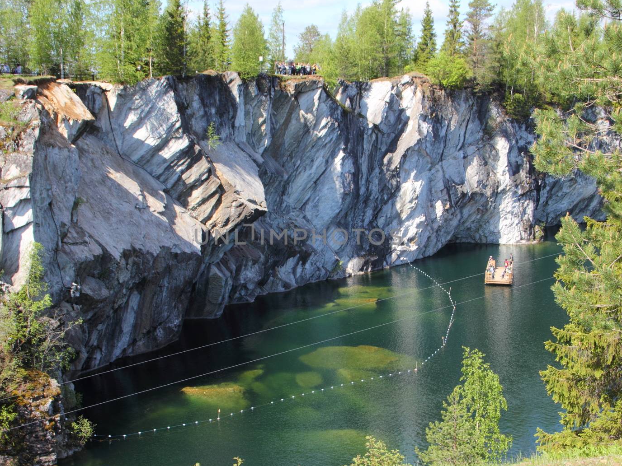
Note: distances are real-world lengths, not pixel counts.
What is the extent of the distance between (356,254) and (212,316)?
19.2 metres

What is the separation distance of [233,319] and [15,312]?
21071 millimetres

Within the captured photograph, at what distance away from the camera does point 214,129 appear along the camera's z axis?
43.4m

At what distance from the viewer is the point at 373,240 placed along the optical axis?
60.2 m

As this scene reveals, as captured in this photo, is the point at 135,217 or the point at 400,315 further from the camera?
the point at 400,315

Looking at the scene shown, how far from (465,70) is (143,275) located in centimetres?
4437

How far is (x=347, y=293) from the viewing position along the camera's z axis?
5108 centimetres

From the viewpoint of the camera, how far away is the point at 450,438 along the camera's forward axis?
1987cm

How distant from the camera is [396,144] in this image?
2390 inches

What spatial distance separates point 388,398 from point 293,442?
6.40 m

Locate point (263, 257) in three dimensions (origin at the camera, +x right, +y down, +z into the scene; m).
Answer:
(-3.98, 2.08, 48.25)

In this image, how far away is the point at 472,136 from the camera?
2631 inches

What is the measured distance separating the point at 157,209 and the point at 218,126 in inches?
417

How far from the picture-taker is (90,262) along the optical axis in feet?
97.6

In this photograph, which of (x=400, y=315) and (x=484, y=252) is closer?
(x=400, y=315)

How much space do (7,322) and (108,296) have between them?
25.9ft

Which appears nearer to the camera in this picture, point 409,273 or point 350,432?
point 350,432

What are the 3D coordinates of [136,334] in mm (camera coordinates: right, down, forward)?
(-11080, 6435, 36127)

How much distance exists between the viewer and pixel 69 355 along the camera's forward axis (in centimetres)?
2811

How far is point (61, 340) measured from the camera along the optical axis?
27819 millimetres

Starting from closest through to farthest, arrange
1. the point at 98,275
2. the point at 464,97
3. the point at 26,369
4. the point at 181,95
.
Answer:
1. the point at 26,369
2. the point at 98,275
3. the point at 181,95
4. the point at 464,97

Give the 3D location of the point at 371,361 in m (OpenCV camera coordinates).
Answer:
(3.72, 7.94, 35.52)

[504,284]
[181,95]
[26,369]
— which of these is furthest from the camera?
[504,284]
